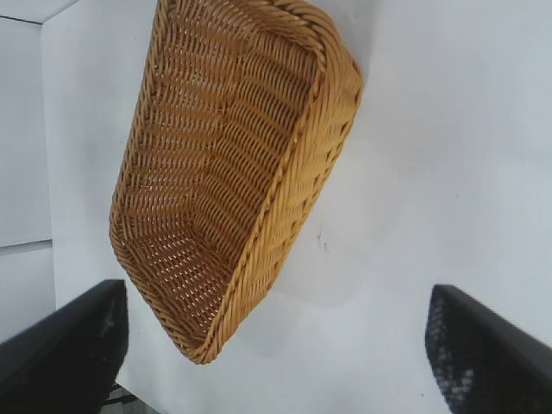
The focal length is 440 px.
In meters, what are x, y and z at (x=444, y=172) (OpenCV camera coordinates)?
(0.108, -0.017, 0.290)

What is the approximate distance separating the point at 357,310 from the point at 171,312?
0.508ft

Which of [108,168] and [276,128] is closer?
[276,128]

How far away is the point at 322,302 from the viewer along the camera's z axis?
0.360 meters

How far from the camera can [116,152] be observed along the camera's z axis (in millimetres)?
555

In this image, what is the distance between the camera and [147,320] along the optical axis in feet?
1.746

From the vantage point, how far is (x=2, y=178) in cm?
66.6

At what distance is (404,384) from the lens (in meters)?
0.317

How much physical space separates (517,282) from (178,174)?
30.1 cm

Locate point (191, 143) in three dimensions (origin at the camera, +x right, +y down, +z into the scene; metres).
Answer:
(-0.083, -0.051, 0.422)

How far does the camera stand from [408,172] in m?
0.306

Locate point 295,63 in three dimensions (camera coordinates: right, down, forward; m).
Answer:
(0.014, -0.110, 0.365)

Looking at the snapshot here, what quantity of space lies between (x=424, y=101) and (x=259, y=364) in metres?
0.272

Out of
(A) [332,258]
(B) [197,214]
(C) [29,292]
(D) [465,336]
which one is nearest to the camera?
(D) [465,336]

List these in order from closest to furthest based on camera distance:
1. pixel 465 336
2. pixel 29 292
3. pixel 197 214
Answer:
pixel 465 336, pixel 197 214, pixel 29 292

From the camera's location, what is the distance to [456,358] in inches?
4.12

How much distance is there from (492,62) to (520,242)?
0.358ft

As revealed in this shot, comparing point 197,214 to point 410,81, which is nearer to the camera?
point 410,81

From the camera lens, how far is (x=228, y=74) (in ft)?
1.321

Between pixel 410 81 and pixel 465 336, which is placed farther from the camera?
pixel 410 81

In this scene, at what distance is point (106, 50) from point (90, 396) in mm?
540

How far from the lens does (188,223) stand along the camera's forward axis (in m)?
0.462

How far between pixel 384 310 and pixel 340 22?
218 mm
